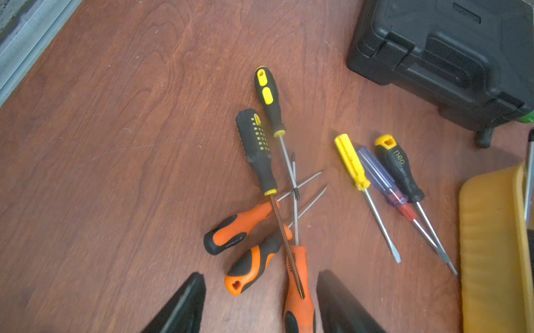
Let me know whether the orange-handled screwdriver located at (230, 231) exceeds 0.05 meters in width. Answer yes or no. no
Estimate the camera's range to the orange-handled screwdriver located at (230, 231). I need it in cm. around 18 centimeters
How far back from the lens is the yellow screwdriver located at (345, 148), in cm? around 23 centimeters
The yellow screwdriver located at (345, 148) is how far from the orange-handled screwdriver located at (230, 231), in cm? around 16 centimeters
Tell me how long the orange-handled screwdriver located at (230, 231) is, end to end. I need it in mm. around 74 millimeters
